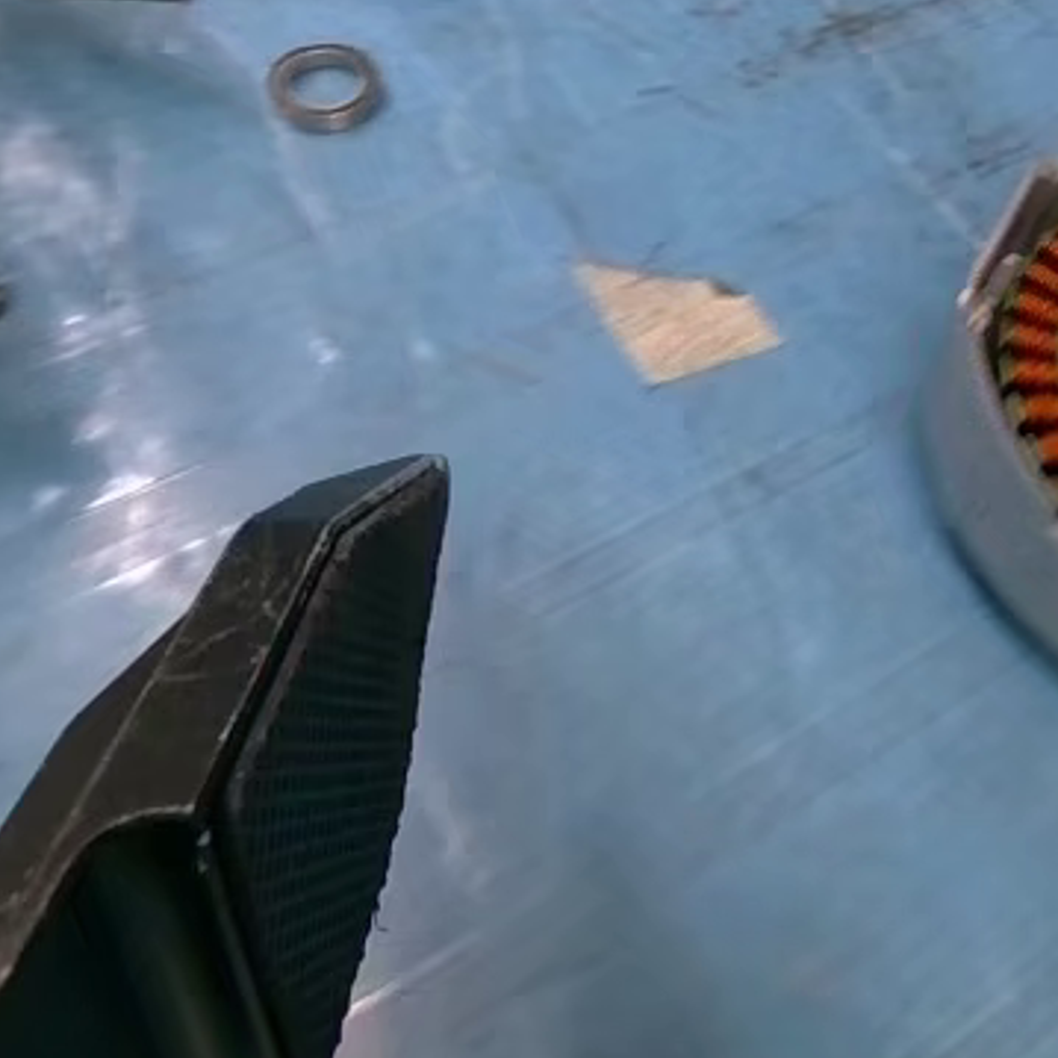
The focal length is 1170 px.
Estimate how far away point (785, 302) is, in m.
0.202
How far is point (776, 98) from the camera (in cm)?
23.1
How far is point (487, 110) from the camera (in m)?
0.222
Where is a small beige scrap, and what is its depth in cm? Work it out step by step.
Location: (673, 325)
Opposite edges: (604, 321), (776, 346)
Size in the image = √((776 - 604)² + (346 - 321)²) = 174 px
True size ≈ 2.9 cm
Depth = focal length × true size / size in the image = 1170 × 2.9 / 174 = 19.5 cm
